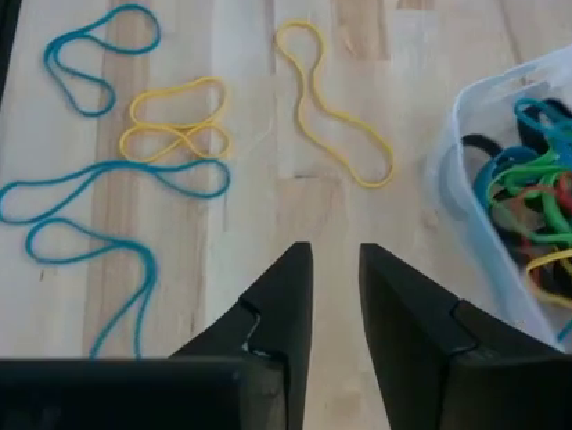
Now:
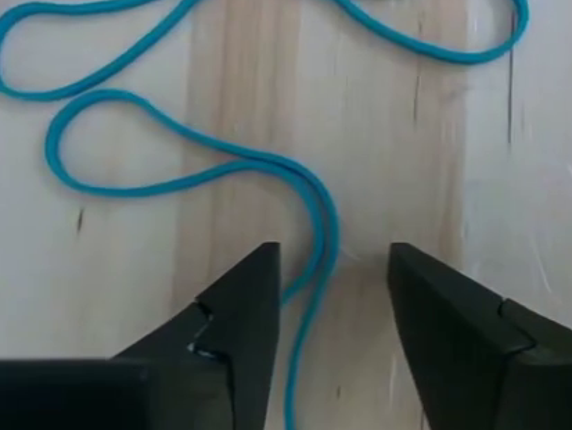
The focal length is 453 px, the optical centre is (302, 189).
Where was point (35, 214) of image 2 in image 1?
[19, 275]
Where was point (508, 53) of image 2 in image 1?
[224, 193]
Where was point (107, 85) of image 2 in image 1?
[54, 215]
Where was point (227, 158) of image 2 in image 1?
[109, 244]
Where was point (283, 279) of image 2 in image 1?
[134, 291]
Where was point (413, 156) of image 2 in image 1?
[187, 236]
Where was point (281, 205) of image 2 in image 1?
[133, 261]
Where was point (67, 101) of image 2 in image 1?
[36, 224]
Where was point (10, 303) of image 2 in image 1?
[7, 316]
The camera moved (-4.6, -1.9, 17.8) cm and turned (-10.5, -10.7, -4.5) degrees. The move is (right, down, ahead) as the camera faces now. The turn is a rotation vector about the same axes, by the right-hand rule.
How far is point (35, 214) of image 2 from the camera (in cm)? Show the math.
Match in image 1: (19, 275)
Lens distortion: small
Without the rotation = (19, 275) rotated by (10.5, 10.7, 4.5) degrees = (126, 170)
Shift in x = 126 - 35 = 91 px
Pixels from centre = 126 - 302 = -176 px
Depth = (focal length * move right - pixels from centre * move ahead) / shift = (453 * (-4.6) - (-176) * 17.8) / 91 = (-2083.8 - (-3132.8)) / 91 = 1049 / 91 = 11.5 cm
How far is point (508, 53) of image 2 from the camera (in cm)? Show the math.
Match in image 1: (224, 193)
Lens distortion: small
Without the rotation = (224, 193) rotated by (10.5, 10.7, 4.5) degrees = (312, 107)
Shift in x = 312 - 508 = -196 px
Pixels from centre = 312 - 302 = 10 px
Depth = (focal length * move right - pixels from centre * move ahead) / shift = (453 * (-4.6) - 10 * 17.8) / (-196) = (-2083.8 - 178) / (-196) = -2261.8 / (-196) = 11.5 cm
